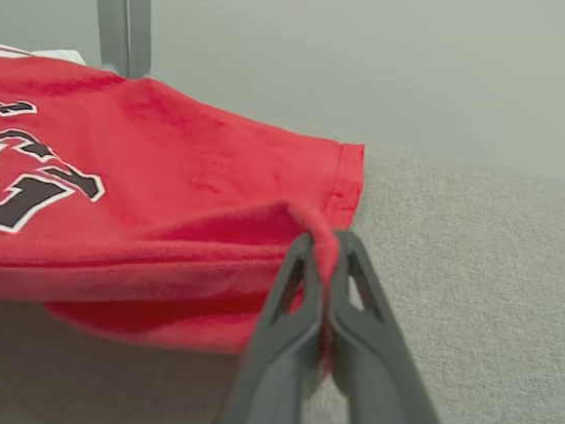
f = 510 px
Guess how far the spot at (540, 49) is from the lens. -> 670 mm
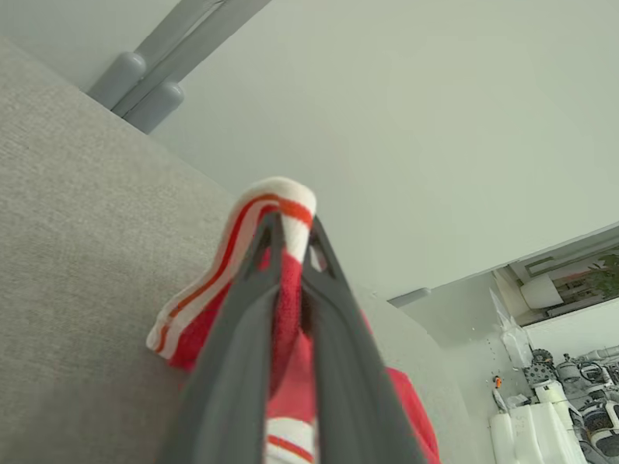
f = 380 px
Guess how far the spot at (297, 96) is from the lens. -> 586 mm
